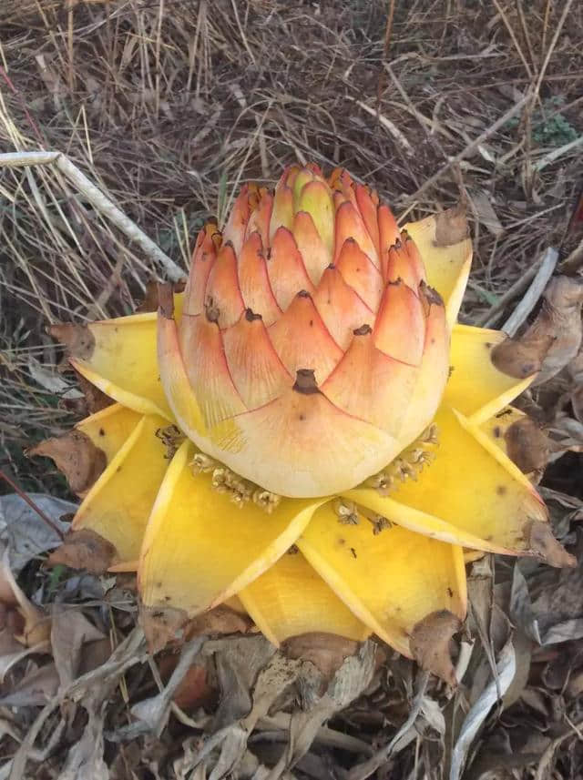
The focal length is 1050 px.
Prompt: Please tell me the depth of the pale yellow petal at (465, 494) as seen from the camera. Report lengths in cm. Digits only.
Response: 49.6

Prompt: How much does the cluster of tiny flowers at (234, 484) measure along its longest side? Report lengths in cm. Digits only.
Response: 4.5

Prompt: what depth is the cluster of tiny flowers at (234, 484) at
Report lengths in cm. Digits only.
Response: 48.8

